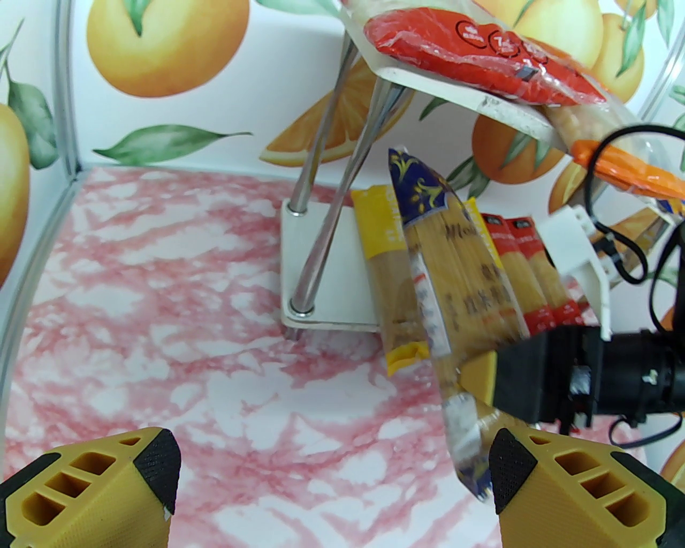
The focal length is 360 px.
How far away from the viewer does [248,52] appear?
46.1 cm

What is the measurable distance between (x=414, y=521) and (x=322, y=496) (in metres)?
0.114

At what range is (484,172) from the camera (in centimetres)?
69.5

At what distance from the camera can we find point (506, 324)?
23.4 centimetres

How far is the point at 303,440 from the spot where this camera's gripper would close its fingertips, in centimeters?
30.9

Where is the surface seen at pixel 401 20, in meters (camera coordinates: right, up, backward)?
(0.037, 0.138, -0.153)

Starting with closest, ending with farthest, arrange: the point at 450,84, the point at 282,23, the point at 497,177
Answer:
1. the point at 450,84
2. the point at 282,23
3. the point at 497,177

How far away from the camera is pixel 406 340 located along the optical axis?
0.371 meters

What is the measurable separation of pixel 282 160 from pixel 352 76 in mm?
204

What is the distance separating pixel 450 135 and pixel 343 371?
47.5 cm

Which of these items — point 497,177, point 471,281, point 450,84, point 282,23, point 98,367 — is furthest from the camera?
point 497,177

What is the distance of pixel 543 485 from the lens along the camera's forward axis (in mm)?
61

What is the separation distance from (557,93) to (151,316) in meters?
0.470

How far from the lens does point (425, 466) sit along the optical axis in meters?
0.381

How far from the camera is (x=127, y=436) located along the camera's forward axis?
0.259 feet

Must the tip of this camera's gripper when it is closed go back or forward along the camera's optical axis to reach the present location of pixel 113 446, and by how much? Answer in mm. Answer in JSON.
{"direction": "back", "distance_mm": 20}

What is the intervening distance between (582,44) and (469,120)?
31.5cm

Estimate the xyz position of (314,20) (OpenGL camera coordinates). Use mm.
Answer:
(-27, 381, -433)

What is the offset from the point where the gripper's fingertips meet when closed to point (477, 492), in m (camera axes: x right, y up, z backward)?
(0.103, -0.100, -0.105)

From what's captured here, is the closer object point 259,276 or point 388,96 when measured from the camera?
point 388,96

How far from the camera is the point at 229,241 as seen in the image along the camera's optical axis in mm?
512

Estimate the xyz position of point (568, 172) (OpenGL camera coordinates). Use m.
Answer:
(0.567, 0.252, -0.699)

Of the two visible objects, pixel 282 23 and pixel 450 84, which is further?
pixel 282 23

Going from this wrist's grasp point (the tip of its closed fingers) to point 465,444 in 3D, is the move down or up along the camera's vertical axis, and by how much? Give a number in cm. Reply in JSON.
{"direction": "down", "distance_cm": 7.1}

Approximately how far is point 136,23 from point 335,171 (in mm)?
465

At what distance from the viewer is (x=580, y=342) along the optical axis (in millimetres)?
172

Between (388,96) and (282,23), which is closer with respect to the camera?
(388,96)
